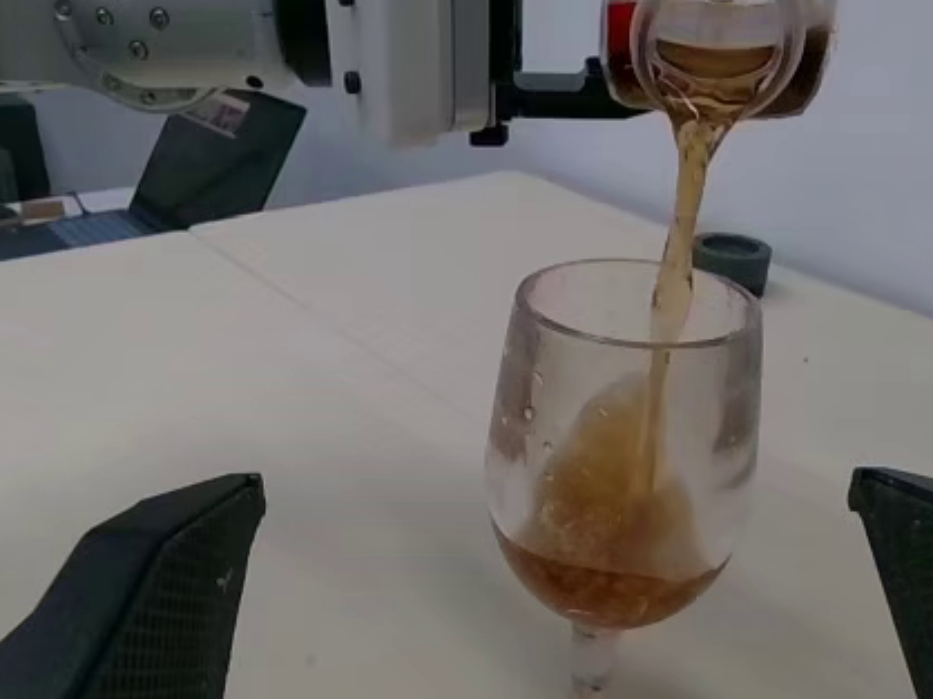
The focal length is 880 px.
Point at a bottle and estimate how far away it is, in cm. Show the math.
Location: (746, 14)
Opposite edges: (603, 22), (833, 22)
Span in the image = 833 - 603 = 230 px
Actual span ≈ 5.3 cm
Depth = focal length * actual span / span in the image = 880 * 5.3 / 230 = 20.3 cm
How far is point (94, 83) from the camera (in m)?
0.27
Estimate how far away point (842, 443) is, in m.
0.51
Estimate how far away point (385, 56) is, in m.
0.21
